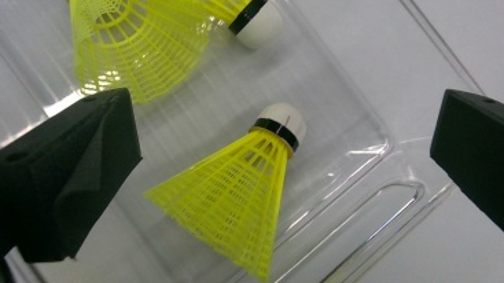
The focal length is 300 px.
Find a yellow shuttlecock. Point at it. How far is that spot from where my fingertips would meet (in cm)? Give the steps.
Where the fingertips would meet: at (285, 105), depth ≈ 10.8 cm
Yellow shuttlecock: at (220, 197), depth ≈ 13.4 cm
Forward = object depth − fingertip depth = 13.4 − 10.8 = 2.6 cm
Right of the fingertips ≈ -2.8 cm
Down from the fingertips ≈ 4.0 cm
Total distance = √(forward² + right² + down²) = √(2.6² + (-2.8)² + 4.0²) = 5.5 cm
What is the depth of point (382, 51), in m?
0.197
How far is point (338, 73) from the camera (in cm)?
19.0
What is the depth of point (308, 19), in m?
0.191
